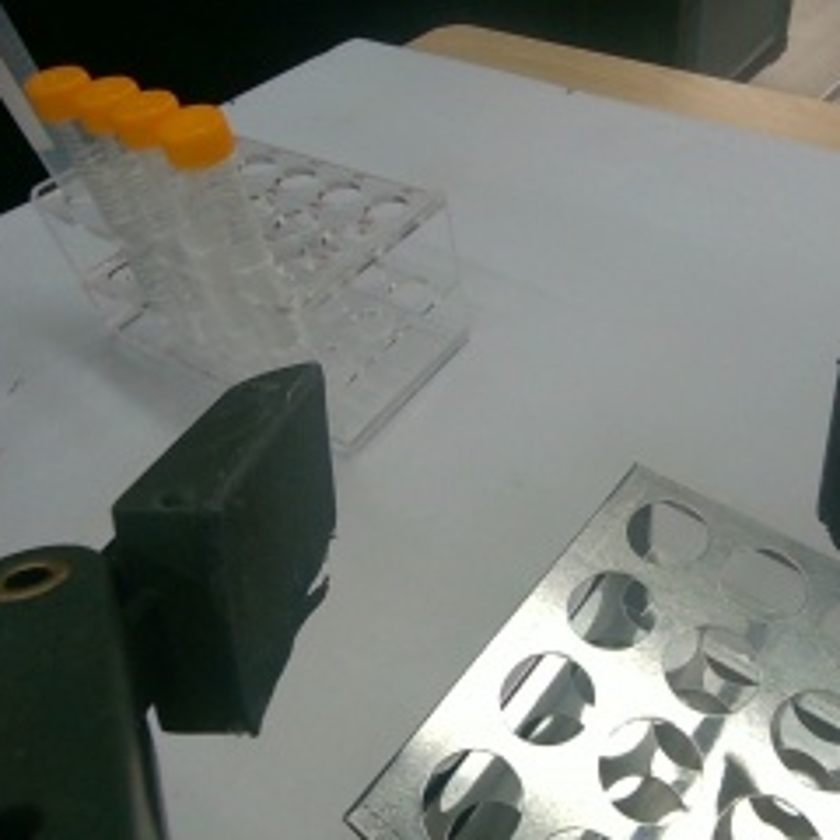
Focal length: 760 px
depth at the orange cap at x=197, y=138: 22.5 cm
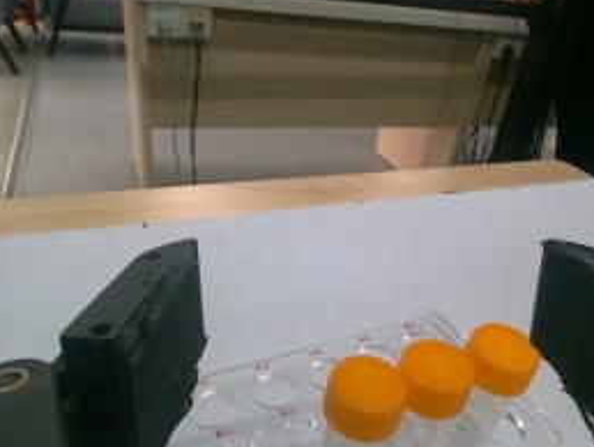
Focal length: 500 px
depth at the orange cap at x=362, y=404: 12.1 cm
